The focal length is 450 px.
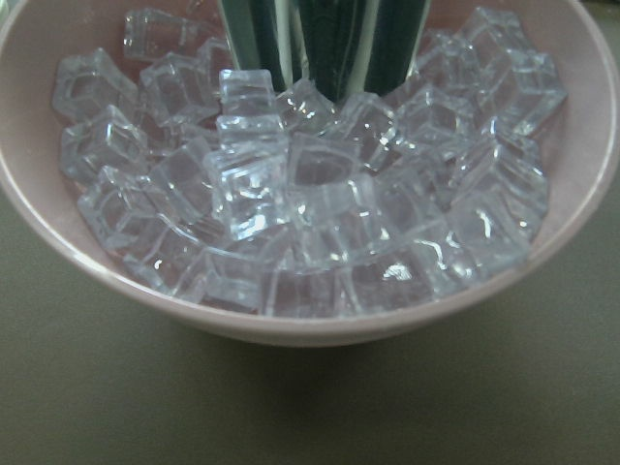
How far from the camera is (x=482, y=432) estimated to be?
179mm

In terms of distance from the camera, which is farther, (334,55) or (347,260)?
(334,55)

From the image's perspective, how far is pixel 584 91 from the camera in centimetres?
15.8

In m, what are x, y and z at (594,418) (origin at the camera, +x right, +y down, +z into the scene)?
(0.115, 0.075, 0.182)

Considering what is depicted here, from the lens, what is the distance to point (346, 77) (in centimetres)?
17.8

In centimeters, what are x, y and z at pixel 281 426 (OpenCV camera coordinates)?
(-1.1, 7.5, 17.7)

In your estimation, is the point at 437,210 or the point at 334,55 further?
the point at 334,55

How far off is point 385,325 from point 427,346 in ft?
0.342

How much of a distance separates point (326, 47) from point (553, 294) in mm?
150

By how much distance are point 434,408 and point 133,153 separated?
0.154 m

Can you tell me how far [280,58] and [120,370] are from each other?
14.1cm

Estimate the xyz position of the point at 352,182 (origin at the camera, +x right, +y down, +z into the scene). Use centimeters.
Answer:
(1.4, -1.7, 14.7)

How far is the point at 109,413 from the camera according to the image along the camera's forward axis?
0.178 metres

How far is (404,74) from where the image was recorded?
18.4 centimetres

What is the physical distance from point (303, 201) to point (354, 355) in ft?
0.264

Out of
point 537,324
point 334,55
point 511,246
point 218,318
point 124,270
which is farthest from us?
point 537,324

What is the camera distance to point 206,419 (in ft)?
0.583

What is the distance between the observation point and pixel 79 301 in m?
0.200

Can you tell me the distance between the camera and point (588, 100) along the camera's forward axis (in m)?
0.155

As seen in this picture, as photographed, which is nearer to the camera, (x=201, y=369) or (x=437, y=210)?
(x=437, y=210)

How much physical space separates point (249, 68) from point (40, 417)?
0.160m

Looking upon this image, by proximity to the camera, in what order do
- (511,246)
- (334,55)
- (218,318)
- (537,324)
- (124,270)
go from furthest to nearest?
(537,324)
(334,55)
(124,270)
(511,246)
(218,318)

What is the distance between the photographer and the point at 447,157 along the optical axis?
171 mm
